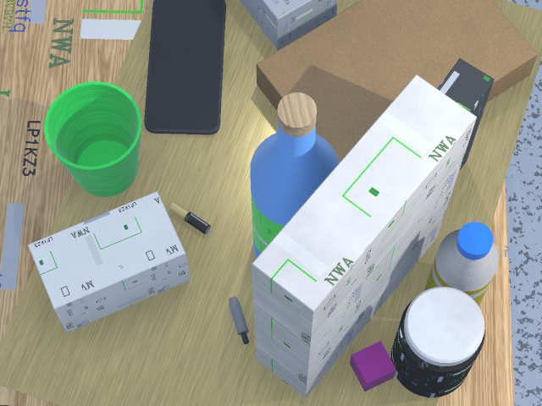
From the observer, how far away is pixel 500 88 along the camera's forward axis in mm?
1314

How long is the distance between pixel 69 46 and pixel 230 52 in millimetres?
168

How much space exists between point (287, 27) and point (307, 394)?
37.3 centimetres

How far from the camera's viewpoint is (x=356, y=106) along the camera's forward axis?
4.184 ft

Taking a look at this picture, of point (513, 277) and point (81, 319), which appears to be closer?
point (81, 319)

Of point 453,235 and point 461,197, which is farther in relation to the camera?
point 461,197

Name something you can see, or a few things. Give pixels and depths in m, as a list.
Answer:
- battery [190, 217]: 1.271 m
- bottle [466, 260]: 1.121 m

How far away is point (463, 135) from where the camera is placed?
1022 mm

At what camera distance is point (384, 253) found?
3.481ft

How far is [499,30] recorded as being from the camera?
4.285ft

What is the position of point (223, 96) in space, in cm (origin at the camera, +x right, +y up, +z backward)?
(-4.9, 10.9, -133.2)

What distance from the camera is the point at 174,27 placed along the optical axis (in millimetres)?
1352

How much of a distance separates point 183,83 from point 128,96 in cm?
11.9

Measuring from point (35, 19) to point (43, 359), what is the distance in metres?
0.370

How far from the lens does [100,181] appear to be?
1233 mm

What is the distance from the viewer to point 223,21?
135.5 centimetres

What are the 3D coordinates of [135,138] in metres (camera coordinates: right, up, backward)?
(-0.132, 0.063, -1.260)

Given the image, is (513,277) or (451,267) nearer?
(451,267)
